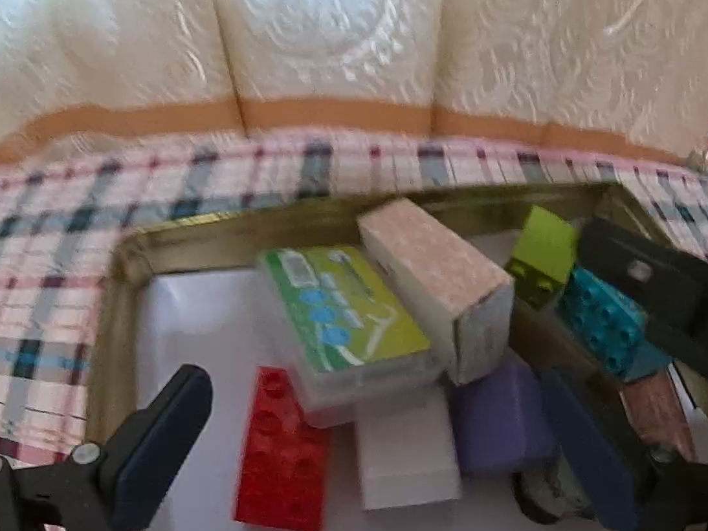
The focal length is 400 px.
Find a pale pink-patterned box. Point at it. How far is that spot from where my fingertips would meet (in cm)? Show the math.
Where the fingertips would meet: at (373, 359), depth ≈ 13.1 cm
Pale pink-patterned box: at (438, 293), depth ≈ 13.2 cm
Ahead = object depth - fingertip depth = 13.2 - 13.1 = 0.1 cm
Right of the fingertips ≈ 2.2 cm
Down from the fingertips ≈ -2.2 cm
Distance = √(ahead² + right² + down²) = √(0.1² + 2.2² + (-2.2)²) = 3.1 cm
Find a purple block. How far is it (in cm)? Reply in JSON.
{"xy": [503, 422], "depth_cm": 12.8}
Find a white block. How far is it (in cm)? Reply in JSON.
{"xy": [409, 451], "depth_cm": 13.2}
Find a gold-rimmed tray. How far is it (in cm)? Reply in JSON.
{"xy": [118, 306], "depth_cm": 14.5}
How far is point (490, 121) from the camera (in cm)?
29.9
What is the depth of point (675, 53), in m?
0.226
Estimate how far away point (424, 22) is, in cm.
22.7
